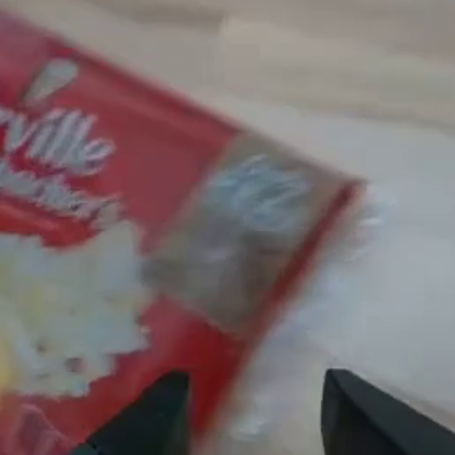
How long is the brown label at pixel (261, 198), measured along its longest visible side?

1.8 inches

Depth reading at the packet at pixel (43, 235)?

6.4 inches

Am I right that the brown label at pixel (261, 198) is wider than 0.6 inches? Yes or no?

Yes

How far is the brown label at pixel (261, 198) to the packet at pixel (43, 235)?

2.5 inches

